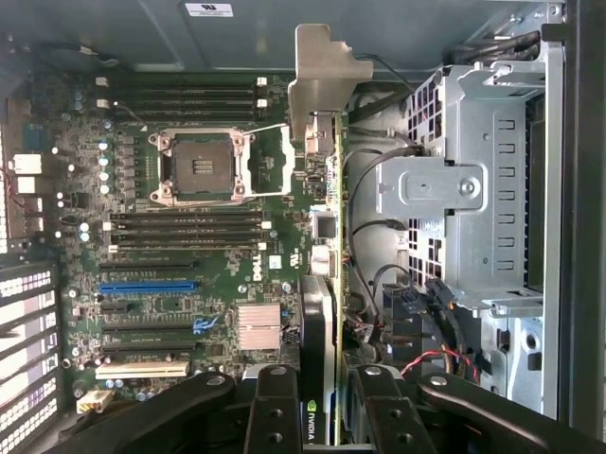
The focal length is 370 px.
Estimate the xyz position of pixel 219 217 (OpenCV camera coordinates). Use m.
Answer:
(-0.080, -0.014, 0.362)

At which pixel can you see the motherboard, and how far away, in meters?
[188, 236], 0.361 meters

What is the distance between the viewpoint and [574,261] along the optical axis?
0.760 ft

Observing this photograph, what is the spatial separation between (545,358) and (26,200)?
1.424ft

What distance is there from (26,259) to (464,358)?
383mm

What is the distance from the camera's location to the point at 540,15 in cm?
24.6

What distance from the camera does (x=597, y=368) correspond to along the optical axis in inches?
9.28

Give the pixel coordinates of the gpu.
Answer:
(326,283)

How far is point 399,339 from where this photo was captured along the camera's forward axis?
30.4 centimetres

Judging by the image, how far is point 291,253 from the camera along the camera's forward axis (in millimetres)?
370

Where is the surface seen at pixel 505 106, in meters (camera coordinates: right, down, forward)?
(0.161, -0.099, 0.292)

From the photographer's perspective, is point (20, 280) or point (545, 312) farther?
point (20, 280)

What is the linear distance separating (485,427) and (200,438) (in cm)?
6.9

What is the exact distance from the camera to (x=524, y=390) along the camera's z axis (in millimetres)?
276

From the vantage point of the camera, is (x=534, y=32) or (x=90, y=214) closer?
(x=534, y=32)

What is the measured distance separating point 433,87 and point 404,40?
0.046 metres

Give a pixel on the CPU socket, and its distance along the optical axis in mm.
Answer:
[204, 168], 360 mm

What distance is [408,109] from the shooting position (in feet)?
1.232

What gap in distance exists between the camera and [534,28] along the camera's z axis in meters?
0.253

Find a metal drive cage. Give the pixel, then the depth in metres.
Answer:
[473, 188], 0.295 metres

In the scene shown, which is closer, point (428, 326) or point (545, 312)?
point (545, 312)
